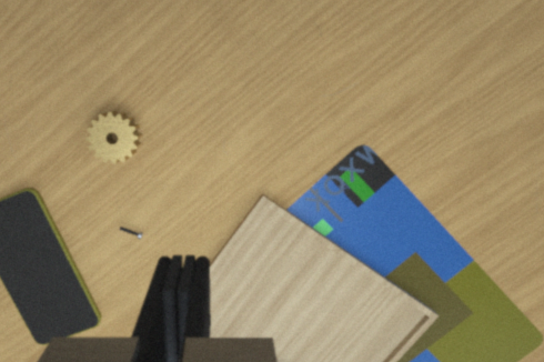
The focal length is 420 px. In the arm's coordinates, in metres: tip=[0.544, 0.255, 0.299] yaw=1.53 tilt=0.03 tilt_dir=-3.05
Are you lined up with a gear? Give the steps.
Gear: at (107, 140)
Going straight down, the gripper lands at: (217, 135)
Offset right in the image ≈ -0.100 m
Offset up in the image ≈ -0.001 m
Image right, in the arm's axes = (cos(yaw), sin(yaw)) = (cos(1.53), sin(1.53)) = (0.041, 0.999)
Image up, in the arm's axes = (-sin(yaw), cos(yaw)) = (-0.999, 0.041)
Move = offset right · image right + offset up · image up = -0.100 · (0.041, 0.999) + (-0.001) · (-0.999, 0.041) = (-0.003, -0.100) m
Target = tip + move = (0.544, 0.255) + (-0.003, -0.100) = (0.541, 0.155) m
Length of the move = √((-0.003)² + (-0.100)²) = 0.100 m
Lined up (within 0.02 m)? 0.100 ≥ 0.02, so no
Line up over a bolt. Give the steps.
Bolt: at (132, 232)
Going straight down, the gripper lands at: (217, 135)
Offset right in the image ≈ -0.085 m
Offset up in the image ≈ -0.096 m
Image right, in the arm's axes = (cos(yaw), sin(yaw)) = (cos(1.53), sin(1.53)) = (0.041, 0.999)
Image up, in the arm's axes = (-sin(yaw), cos(yaw)) = (-0.999, 0.041)
Move = offset right · image right + offset up · image up = -0.085 · (0.041, 0.999) + (-0.096) · (-0.999, 0.041) = (0.092, -0.089) m
Target = tip + move = (0.544, 0.255) + (0.092, -0.089) = (0.636, 0.166) m
Length of the move = √(0.092² + (-0.089)²) = 0.128 m
Lined up before moving (within 0.02 m)? 0.128 ≥ 0.02, so no
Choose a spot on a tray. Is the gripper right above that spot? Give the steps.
Tray: at (306, 317)
Going straight down, the gripper lands at: (217, 135)
Offset right in the image ≈ 0.091 m
Offset up in the image ≈ -0.189 m
Image right, in the arm's axes = (cos(yaw), sin(yaw)) = (cos(1.53), sin(1.53)) = (0.041, 0.999)
Image up, in the arm's axes = (-sin(yaw), cos(yaw)) = (-0.999, 0.041)
Move = offset right · image right + offset up · image up = 0.091 · (0.041, 0.999) + (-0.189) · (-0.999, 0.041) = (0.193, 0.083) m
Target = tip + move = (0.544, 0.255) + (0.193, 0.083) = (0.737, 0.338) m
Length of the move = √(0.193² + 0.083²) = 0.210 m
Lined up (within 0.02 m)? 0.210 ≥ 0.02, so no
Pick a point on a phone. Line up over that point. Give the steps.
Phone: at (34, 265)
Going straight down, the gripper lands at: (217, 135)
Offset right in the image ≈ -0.186 m
Offset up in the image ≈ -0.130 m
Image right, in the arm's axes = (cos(yaw), sin(yaw)) = (cos(1.53), sin(1.53)) = (0.041, 0.999)
Image up, in the arm's axes = (-sin(yaw), cos(yaw)) = (-0.999, 0.041)
Move = offset right · image right + offset up · image up = -0.186 · (0.041, 0.999) + (-0.130) · (-0.999, 0.041) = (0.122, -0.191) m
Target = tip + move = (0.544, 0.255) + (0.122, -0.191) = (0.666, 0.064) m
Length of the move = √(0.122² + (-0.191)²) = 0.227 m
Lined up before moving (within 0.02 m)? 0.227 ≥ 0.02, so no
